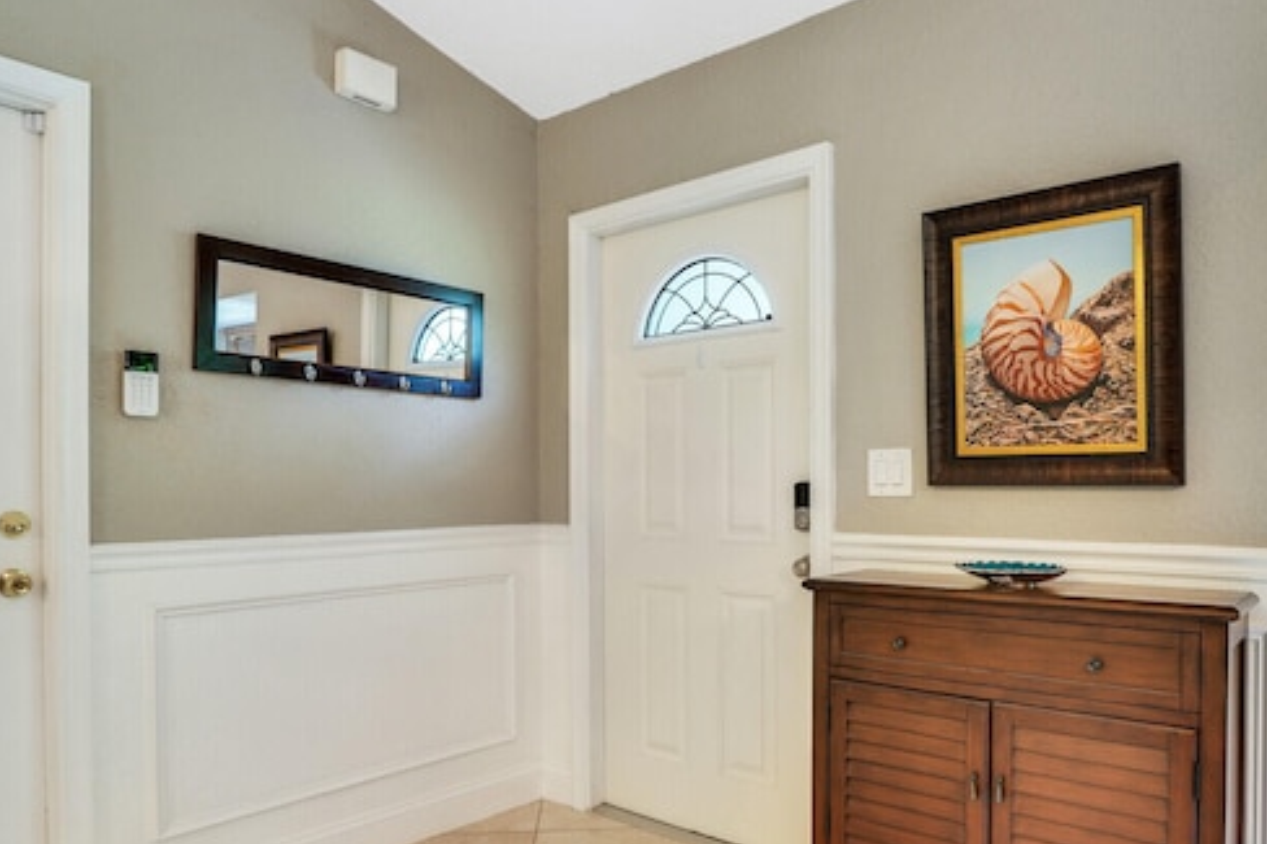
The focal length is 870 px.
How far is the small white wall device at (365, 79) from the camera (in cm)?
255.5
